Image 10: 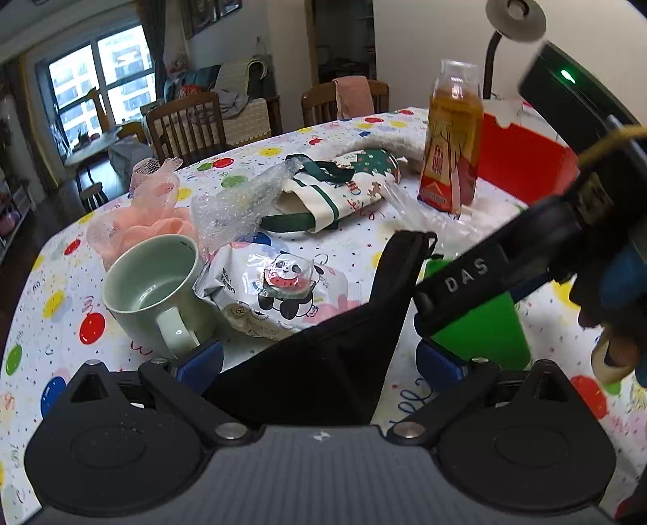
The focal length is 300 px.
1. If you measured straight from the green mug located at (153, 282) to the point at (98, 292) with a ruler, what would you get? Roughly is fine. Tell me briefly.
Around 129 millimeters.
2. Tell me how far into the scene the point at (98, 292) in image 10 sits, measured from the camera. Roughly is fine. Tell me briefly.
I'd say 285 millimeters.
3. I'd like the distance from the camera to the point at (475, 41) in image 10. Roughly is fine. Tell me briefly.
I'd estimate 674 millimeters.
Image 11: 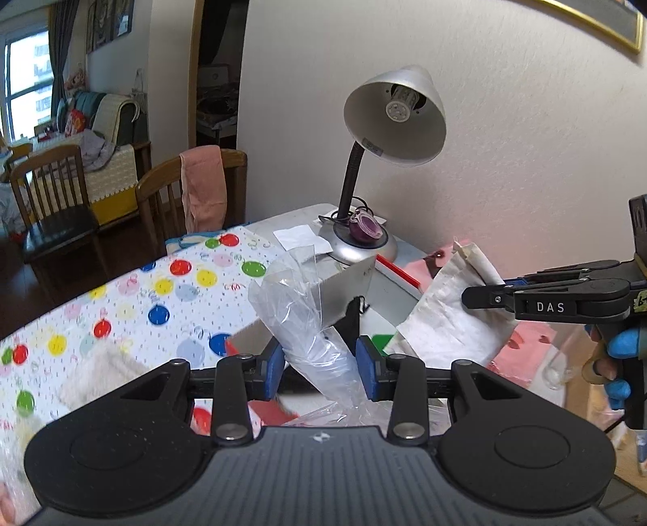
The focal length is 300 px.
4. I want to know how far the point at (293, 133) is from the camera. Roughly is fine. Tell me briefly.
Looks like 837 millimeters.
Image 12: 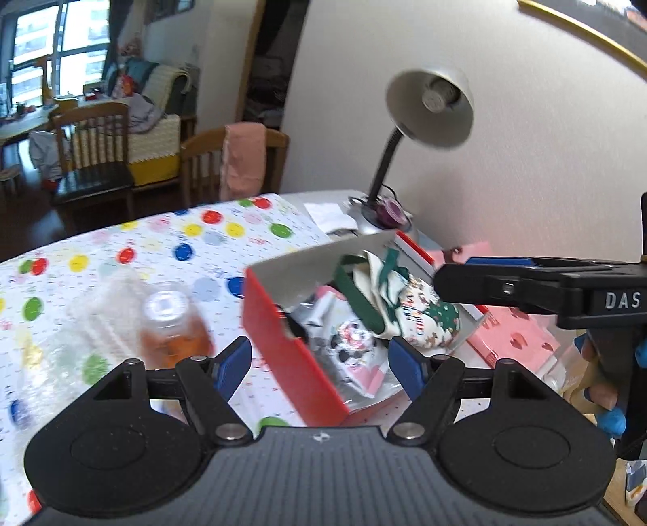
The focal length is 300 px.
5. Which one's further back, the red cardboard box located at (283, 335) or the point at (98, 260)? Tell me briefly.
I'd go with the point at (98, 260).
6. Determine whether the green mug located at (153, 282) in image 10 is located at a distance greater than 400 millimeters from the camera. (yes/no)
No
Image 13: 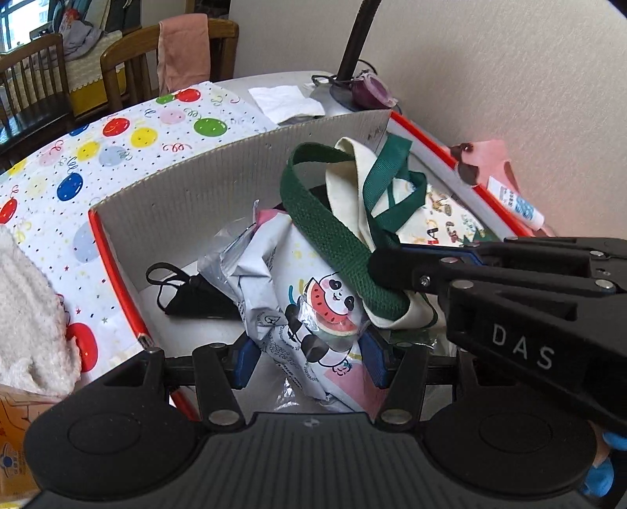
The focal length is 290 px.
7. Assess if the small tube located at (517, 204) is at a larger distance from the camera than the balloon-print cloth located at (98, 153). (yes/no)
Yes
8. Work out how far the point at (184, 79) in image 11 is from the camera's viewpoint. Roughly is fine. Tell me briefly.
Somewhere near 1477 millimeters.
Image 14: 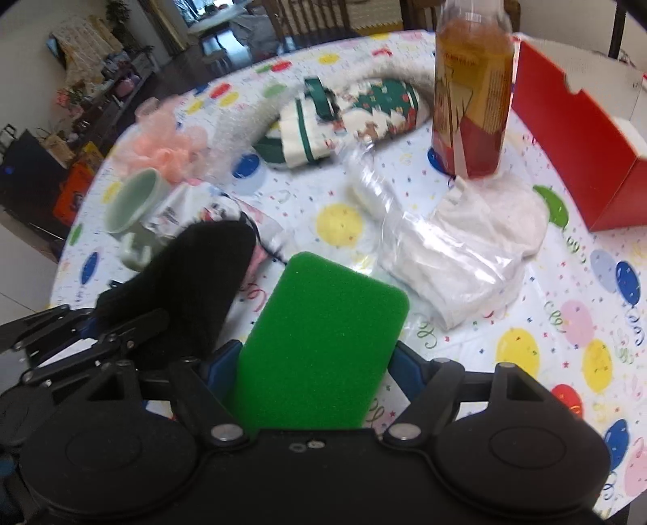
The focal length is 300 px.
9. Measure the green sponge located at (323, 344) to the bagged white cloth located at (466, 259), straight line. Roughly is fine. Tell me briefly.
My estimate is 126 millimeters.
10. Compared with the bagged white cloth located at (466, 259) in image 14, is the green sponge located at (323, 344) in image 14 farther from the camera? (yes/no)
No
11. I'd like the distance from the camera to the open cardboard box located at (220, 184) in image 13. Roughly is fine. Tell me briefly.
The depth is 188 millimeters.
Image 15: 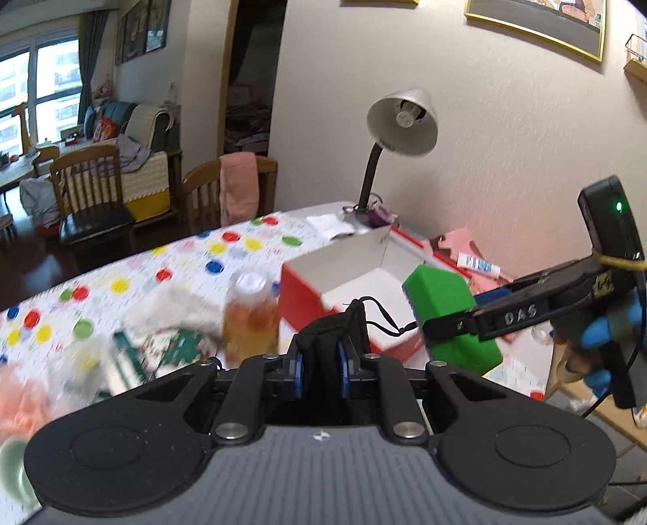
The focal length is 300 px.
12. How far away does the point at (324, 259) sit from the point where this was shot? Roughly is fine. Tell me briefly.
Roughly 506 millimeters.
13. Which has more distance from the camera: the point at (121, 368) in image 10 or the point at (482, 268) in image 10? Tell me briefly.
My answer is the point at (121, 368) in image 10.
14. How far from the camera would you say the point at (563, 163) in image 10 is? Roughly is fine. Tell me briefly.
Close to 271 millimeters.
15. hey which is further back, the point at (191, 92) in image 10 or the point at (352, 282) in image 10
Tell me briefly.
It would be the point at (191, 92) in image 10.
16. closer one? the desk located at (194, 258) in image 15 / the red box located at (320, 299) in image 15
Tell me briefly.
Closer: the red box
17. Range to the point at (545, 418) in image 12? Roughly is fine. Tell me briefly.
50 millimeters or so.
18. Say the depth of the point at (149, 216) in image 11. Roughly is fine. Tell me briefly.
The point at (149, 216) in image 11 sits about 818 millimeters away.
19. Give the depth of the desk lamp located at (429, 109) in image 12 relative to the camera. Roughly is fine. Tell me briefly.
Close to 394 millimeters.
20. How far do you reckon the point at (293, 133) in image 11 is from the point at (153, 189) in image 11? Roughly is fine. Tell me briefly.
It comes to 459 millimeters.
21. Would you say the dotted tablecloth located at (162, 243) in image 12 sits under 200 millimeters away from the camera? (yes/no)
No
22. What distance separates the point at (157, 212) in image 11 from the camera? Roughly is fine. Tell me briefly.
About 955 millimeters from the camera.
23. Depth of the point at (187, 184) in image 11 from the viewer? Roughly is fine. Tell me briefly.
It's roughly 910 millimeters from the lens.
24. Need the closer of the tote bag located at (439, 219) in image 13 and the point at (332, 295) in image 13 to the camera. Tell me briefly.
The point at (332, 295) in image 13, I think.
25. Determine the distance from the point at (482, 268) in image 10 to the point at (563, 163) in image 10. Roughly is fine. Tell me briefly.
Approximately 304 millimeters.
